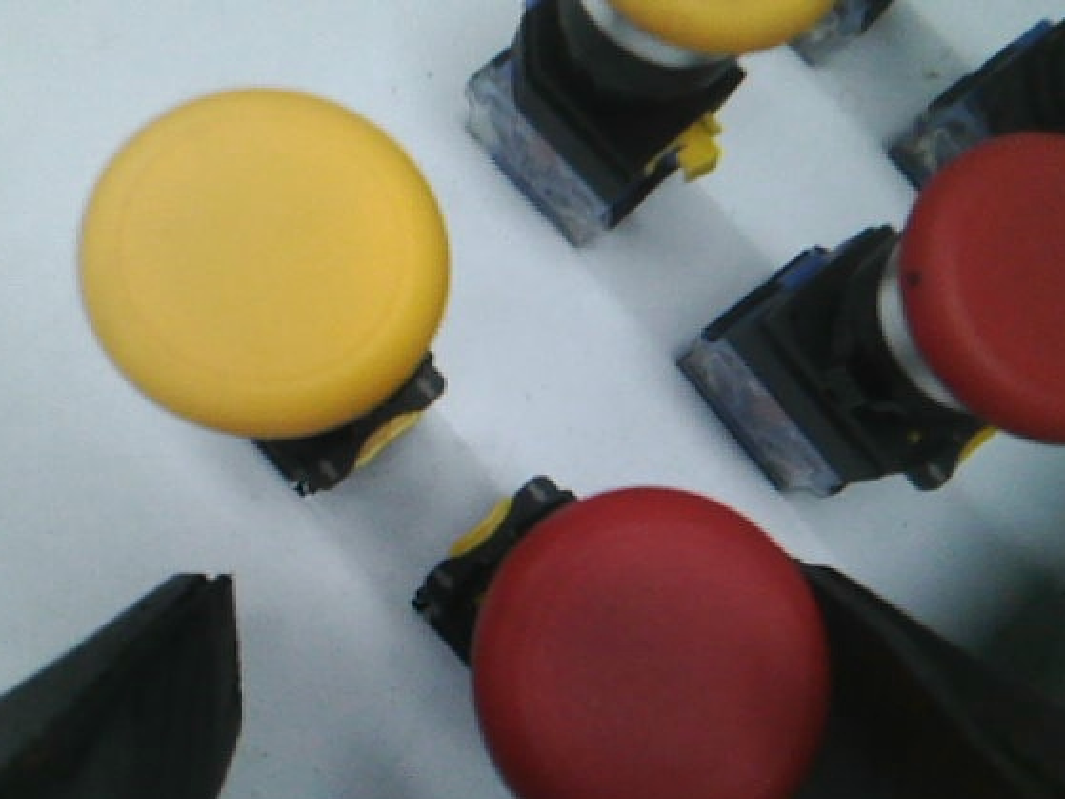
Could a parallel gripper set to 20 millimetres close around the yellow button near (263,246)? No
